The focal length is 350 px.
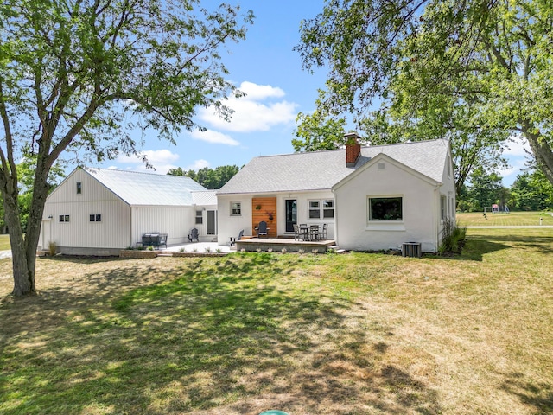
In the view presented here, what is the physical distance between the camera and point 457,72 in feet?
24.6

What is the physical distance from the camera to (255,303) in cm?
895

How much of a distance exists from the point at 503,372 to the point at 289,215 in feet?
46.4

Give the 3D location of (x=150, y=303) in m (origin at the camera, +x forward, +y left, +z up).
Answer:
(9.55, 3.46, -2.63)

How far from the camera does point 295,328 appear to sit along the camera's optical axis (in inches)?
271

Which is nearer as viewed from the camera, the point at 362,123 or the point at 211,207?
the point at 362,123

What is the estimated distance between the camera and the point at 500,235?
2306 cm

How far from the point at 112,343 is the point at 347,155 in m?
15.8

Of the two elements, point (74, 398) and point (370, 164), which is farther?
point (370, 164)

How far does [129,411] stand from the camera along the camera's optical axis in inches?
153

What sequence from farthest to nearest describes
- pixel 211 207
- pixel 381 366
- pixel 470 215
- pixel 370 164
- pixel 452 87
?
pixel 470 215
pixel 211 207
pixel 370 164
pixel 452 87
pixel 381 366

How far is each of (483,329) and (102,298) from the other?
32.7 ft

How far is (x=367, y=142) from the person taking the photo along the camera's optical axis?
108 ft

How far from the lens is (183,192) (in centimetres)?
2478

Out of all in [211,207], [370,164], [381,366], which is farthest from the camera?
[211,207]

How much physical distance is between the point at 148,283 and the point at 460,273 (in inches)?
420

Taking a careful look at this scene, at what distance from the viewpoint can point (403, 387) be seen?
4.47 m

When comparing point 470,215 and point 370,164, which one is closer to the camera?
point 370,164

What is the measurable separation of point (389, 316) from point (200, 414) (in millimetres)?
5145

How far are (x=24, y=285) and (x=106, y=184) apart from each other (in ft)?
34.2

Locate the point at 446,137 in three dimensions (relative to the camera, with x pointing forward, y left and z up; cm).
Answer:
(3017, -1477, 613)

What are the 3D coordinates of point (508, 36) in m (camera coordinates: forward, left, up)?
(17.59, -11.77, 8.66)

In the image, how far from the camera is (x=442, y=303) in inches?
341
